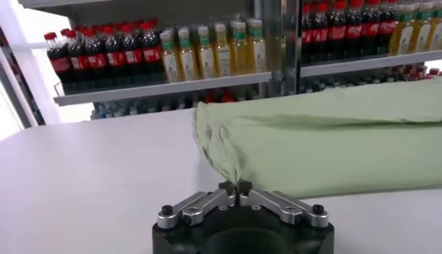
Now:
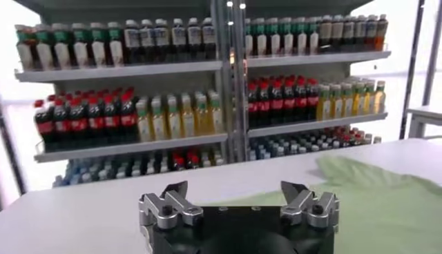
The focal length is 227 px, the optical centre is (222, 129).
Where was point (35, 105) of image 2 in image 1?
[47, 37]
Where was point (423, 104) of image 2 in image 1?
out of view
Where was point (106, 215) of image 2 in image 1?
[117, 161]
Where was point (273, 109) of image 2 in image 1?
[331, 39]
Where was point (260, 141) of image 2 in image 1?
[308, 84]
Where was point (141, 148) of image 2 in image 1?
[169, 89]
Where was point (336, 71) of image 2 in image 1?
out of view
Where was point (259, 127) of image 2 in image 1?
[311, 64]
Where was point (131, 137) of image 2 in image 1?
[156, 76]
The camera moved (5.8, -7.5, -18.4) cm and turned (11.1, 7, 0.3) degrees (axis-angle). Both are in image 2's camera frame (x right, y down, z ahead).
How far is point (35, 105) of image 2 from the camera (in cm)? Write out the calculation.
In image 1: (47, 37)
Lens distortion: small
Without the rotation = (47, 37) rotated by (-11.1, -7, -0.3) degrees = (10, 79)
Disparity in y = 79 - 105 = -26 px
Pixels from centre = 79 - 129 = -50 px
Depth = (focal length · move down - pixels from centre · move ahead) / disparity = (227 · (-7.5) - (-50) · (-18.4)) / (-26) = (-1702.5 - 920) / (-26) = -2622.5 / (-26) = 100.9 cm
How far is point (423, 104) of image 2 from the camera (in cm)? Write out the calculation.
In image 1: out of view, so can't triangulate
Depth by eye ≈ 214.0 cm
